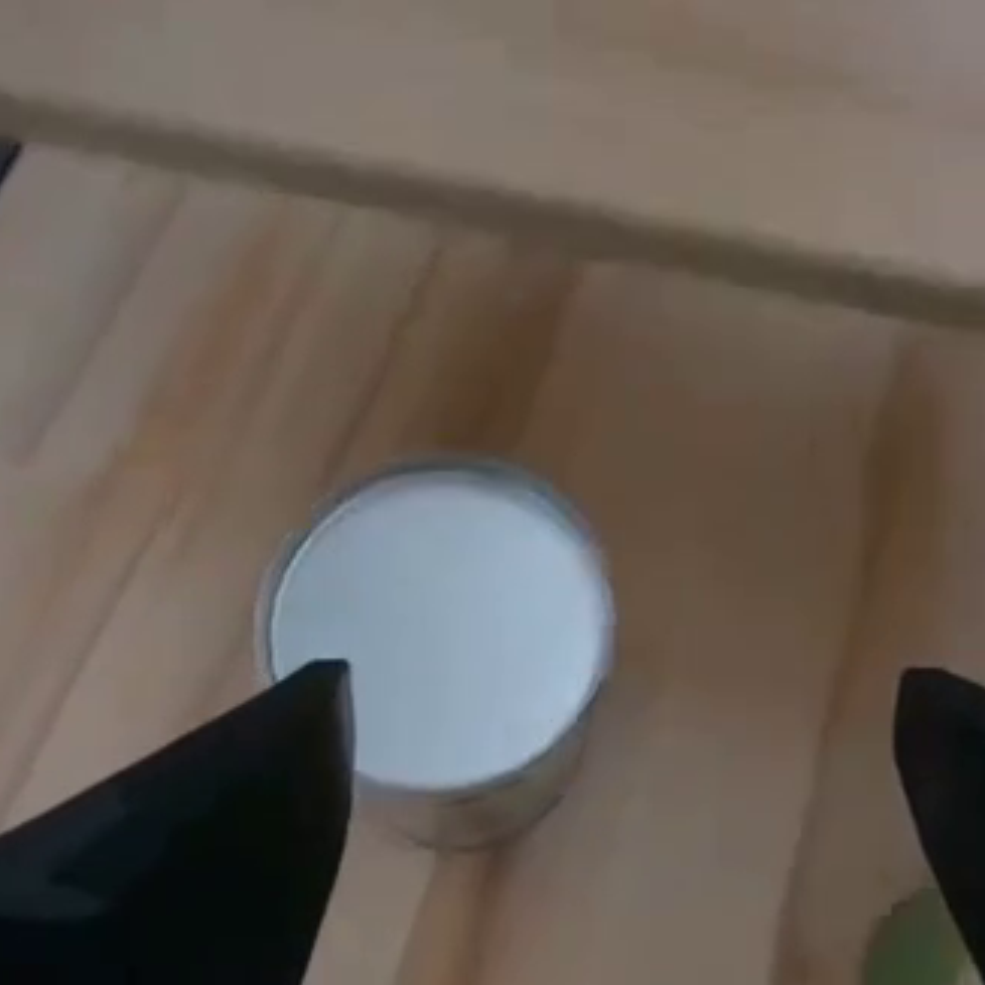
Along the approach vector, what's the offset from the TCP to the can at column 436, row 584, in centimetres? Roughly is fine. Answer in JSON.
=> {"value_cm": 8}
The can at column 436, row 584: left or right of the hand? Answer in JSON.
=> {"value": "left"}
